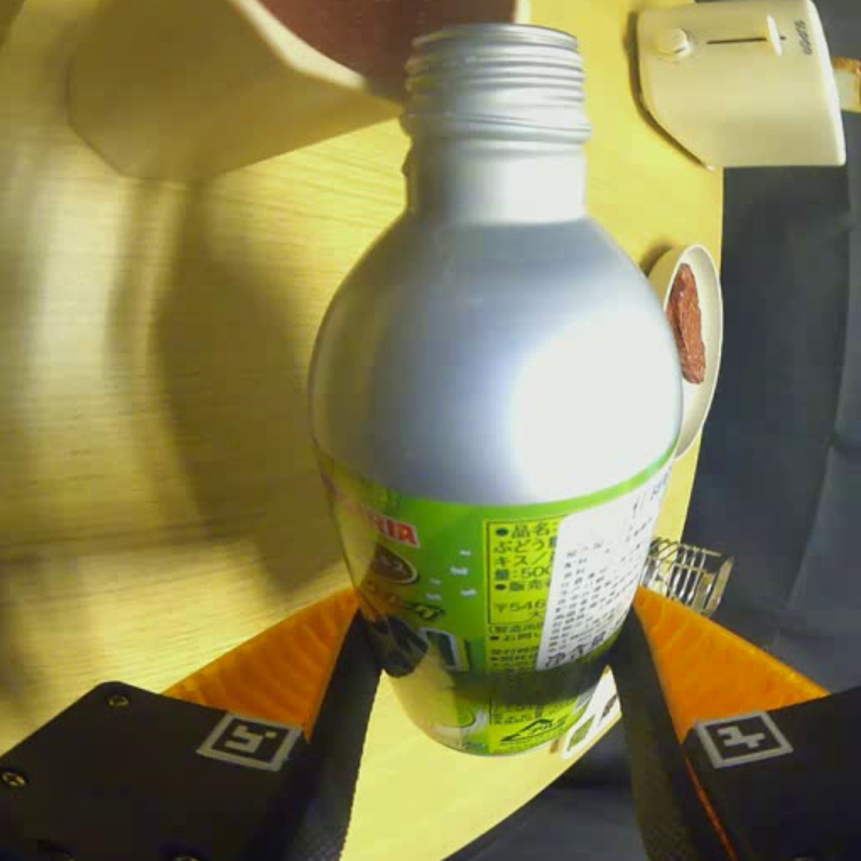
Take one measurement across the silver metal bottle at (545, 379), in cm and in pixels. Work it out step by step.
Actual size ~ 5.8 cm
Edge pixels: (316, 435), (679, 347)
Size in the image = sqrt((679 - 316)**2 + (435 - 347)**2) = 374 px
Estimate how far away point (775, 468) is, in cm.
67.3
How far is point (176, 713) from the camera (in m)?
0.064
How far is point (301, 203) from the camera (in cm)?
19.9
